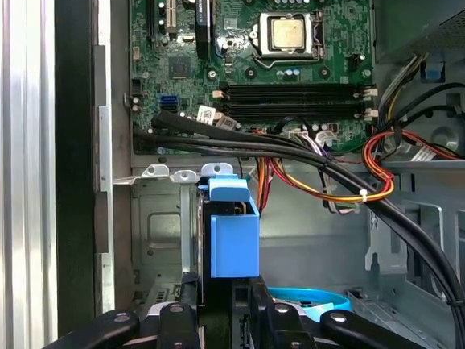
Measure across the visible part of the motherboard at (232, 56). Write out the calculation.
Actual span ≈ 24.3 cm
Edges: (131, 56), (372, 56)
Span in pixels = 372 - 131 = 241 px
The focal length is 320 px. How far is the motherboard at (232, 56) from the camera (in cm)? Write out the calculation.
Depth = focal length · actual span / span in pixels = 320 · 24.3 / 241 = 32.3 cm
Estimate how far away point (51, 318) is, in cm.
32.7
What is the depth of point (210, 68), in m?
0.32
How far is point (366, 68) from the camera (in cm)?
32.1
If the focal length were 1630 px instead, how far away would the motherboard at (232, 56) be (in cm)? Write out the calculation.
Depth = focal length · actual span / span in pixels = 1630 · 24.3 / 241 = 164.4 cm
